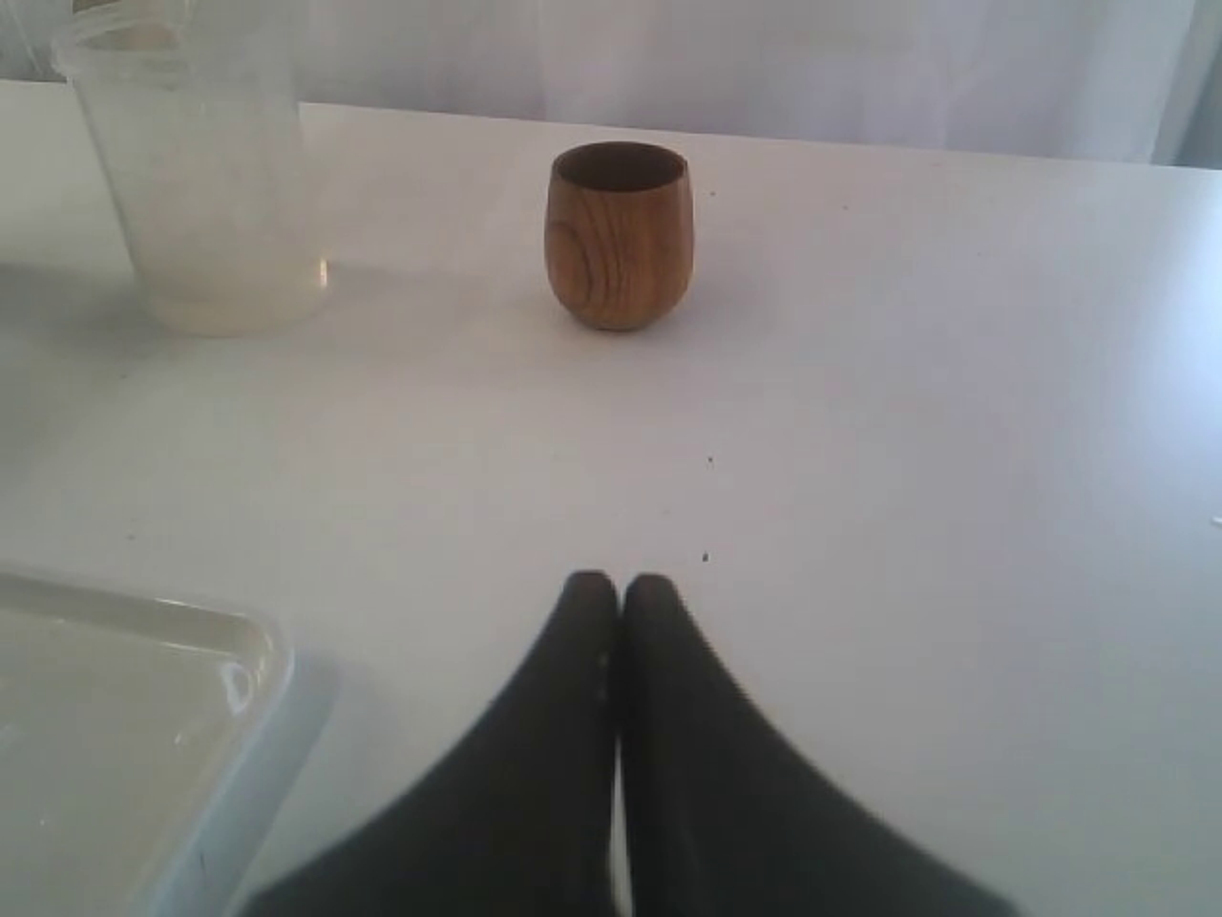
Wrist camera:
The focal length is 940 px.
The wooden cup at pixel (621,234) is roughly 8 centimetres across.
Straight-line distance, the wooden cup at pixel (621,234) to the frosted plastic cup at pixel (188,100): 21 centimetres.
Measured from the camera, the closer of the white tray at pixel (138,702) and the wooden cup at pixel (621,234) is the white tray.
